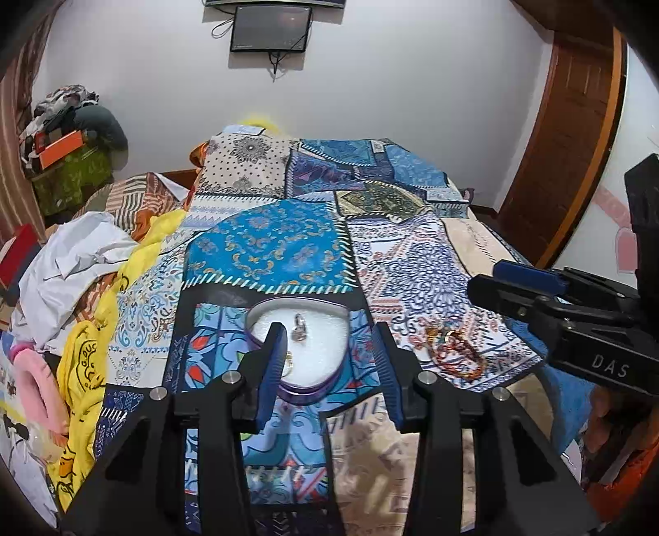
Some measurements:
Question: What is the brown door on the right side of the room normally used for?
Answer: It is used to enter or leave the room and to close it off.

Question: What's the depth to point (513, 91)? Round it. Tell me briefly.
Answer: Estimated at 122 centimeters.

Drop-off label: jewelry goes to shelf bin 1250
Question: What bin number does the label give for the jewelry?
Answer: Bin 1250

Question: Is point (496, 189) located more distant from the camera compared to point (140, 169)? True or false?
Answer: true

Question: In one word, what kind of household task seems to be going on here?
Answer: Tidying

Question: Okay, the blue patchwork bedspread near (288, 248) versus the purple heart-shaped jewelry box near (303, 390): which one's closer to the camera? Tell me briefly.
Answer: Looks like the purple heart-shaped jewelry box.

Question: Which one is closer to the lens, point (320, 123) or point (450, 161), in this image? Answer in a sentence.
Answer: Point (320, 123) is the nearer one.

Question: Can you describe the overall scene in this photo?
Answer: The photo shows a bedroom with a bed covered in a patterned patchwork spread, with an open container of small jewelry and some reddish beads on top. Clothes and fabrics are piled along the left side, while a brown door stands on the right. Black gripper arms with blue tips reach in from the bottom and right.

